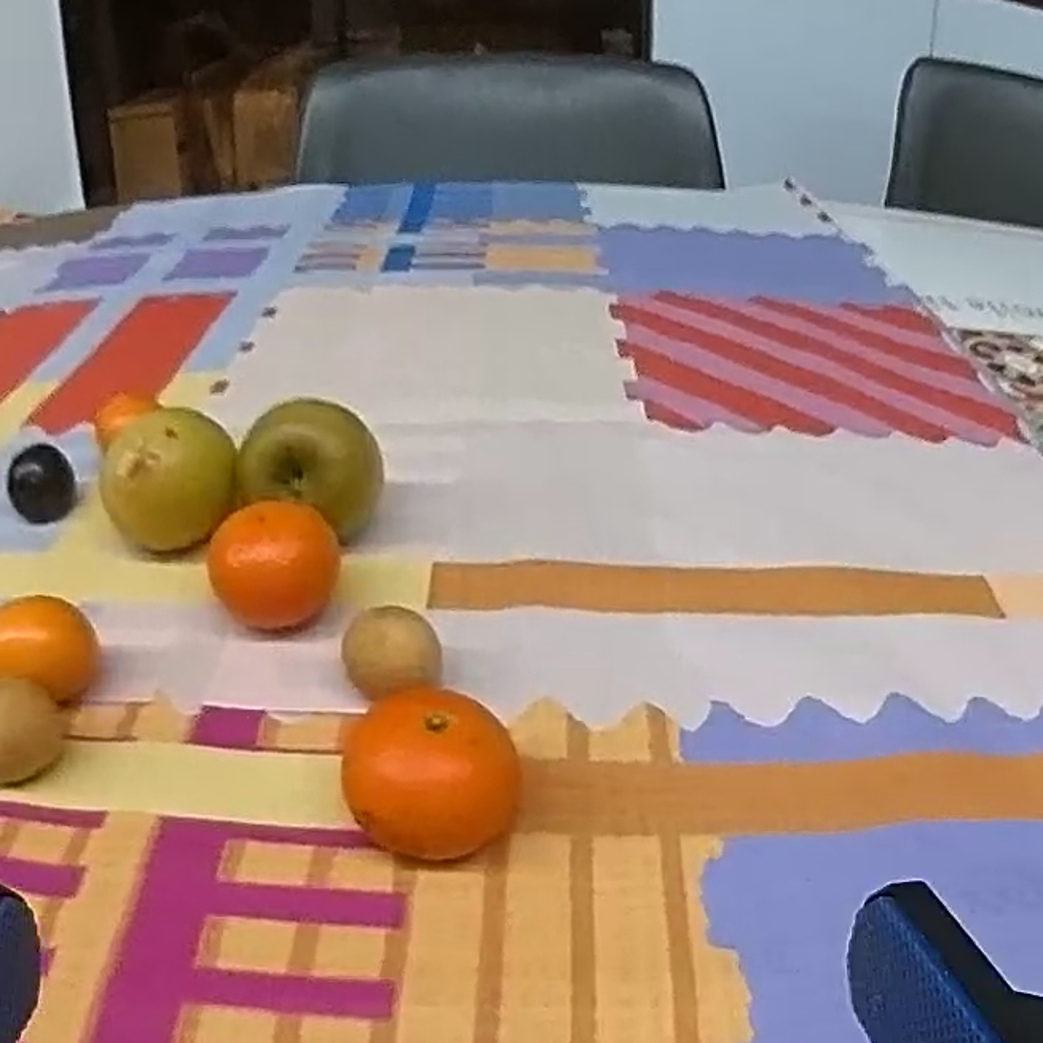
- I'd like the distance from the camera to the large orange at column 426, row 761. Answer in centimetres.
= 21.5
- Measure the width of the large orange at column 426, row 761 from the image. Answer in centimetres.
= 4.0
